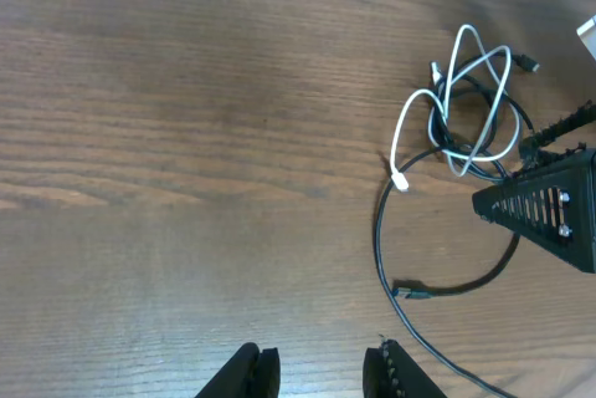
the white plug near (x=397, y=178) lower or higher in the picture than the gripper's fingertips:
higher
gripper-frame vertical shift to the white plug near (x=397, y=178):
0.055m down
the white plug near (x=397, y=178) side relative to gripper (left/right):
right
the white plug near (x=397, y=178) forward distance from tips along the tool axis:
0.284m
